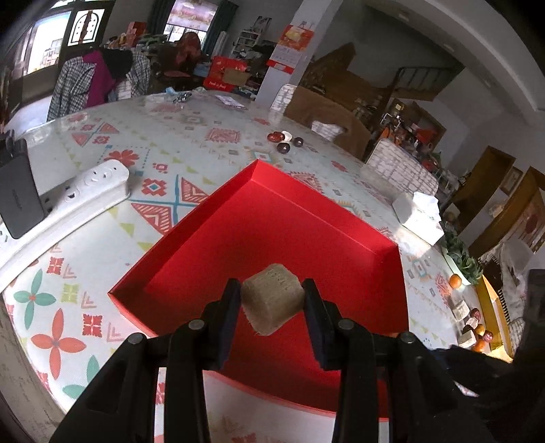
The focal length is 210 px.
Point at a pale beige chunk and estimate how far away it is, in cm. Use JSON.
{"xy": [273, 294], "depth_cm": 9.7}
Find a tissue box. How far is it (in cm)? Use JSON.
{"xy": [409, 214], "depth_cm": 39.5}
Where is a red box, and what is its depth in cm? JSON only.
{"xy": [264, 217], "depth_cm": 23.4}
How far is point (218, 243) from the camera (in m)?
0.186
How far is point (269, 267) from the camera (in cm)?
11.2
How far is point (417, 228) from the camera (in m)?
0.405
